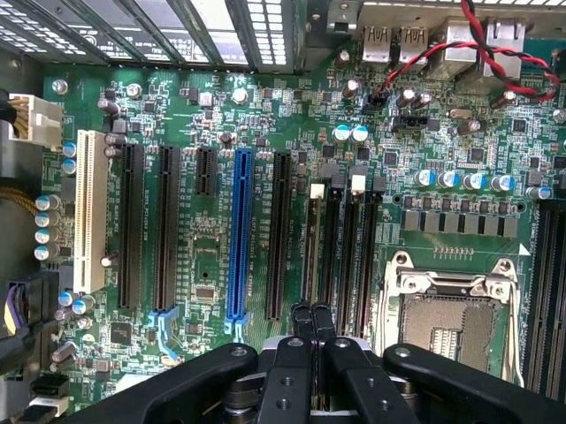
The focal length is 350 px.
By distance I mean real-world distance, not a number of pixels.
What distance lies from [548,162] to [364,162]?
0.098 m

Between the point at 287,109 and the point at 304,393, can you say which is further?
the point at 287,109

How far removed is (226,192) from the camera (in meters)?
0.192

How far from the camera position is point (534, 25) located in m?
0.156

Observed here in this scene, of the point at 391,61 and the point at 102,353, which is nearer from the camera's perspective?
the point at 391,61

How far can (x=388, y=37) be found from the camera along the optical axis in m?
0.167

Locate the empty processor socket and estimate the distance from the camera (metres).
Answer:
(447, 318), 0.189 metres

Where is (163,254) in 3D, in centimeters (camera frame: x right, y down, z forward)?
(-6.4, 2.1, 18.6)

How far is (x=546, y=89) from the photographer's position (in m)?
0.183

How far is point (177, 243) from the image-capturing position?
0.638ft

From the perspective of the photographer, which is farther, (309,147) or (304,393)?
(309,147)

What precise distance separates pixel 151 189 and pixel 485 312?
19.5cm

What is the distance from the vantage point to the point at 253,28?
0.447ft

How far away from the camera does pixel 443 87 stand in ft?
0.604

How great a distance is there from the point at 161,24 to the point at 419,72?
0.423 feet

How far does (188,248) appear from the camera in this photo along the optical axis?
7.66 inches

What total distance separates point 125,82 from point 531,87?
21.9cm

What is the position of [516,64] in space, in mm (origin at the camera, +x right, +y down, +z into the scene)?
(105, -68, 154)
